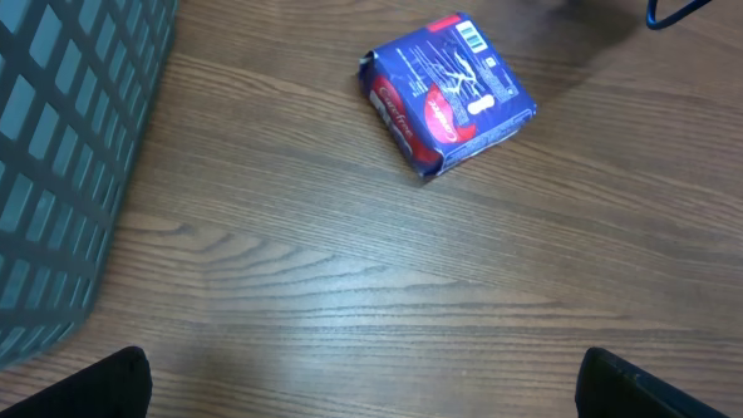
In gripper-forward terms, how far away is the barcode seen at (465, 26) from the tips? Only counting the approach direction, the barcode seen at (465, 26) is forward of the fingertip plane by 35.8 cm.
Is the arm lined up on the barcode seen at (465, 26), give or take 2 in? No.
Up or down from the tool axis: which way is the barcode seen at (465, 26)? In the end effector's frame, pointing straight at the barcode seen at (465, 26) requires the gripper to move up.
